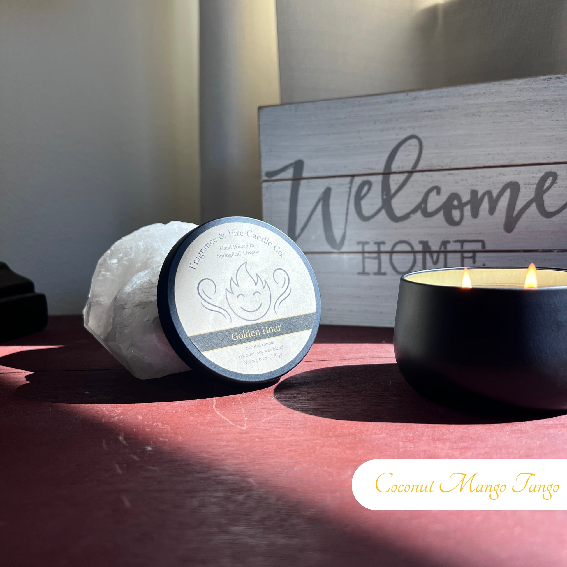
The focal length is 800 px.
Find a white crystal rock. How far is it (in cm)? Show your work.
Pixel: (135, 300)
Opposite edges: (133, 373), (137, 230)
Span in the image = sqrt((137 - 133)**2 + (373 - 230)**2) = 143 px
True span ~ 7.0 cm
Depth = focal length * true span / span in the image = 800 * 7.0 / 143 = 39.2 cm
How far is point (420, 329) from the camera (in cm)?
32.6
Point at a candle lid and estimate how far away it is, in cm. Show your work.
Pixel: (238, 300)
Opposite edges: (183, 236), (295, 365)
Span in the image = sqrt((295 - 183)**2 + (365 - 236)**2) = 171 px
True span ~ 7.8 cm
Depth = focal length * true span / span in the image = 800 * 7.8 / 171 = 36.5 cm
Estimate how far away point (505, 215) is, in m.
0.461
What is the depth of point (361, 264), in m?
0.492
